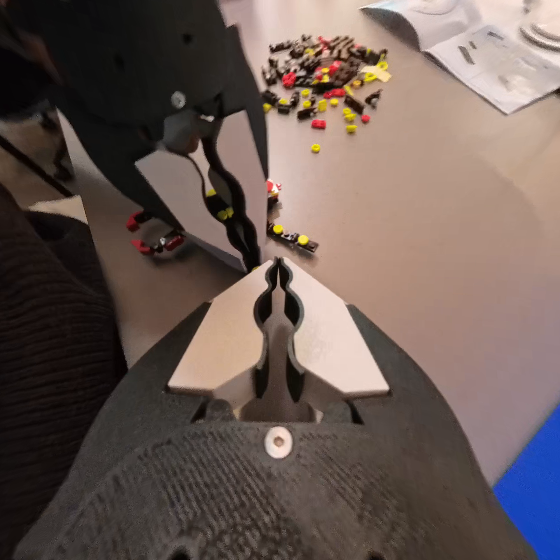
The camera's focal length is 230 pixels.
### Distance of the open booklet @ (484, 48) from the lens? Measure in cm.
29 centimeters

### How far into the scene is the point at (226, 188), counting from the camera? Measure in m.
0.17 meters

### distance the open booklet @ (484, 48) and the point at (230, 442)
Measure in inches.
19 inches

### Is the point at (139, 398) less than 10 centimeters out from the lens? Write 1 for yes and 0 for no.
1

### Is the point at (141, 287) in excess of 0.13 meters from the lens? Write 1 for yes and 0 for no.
1

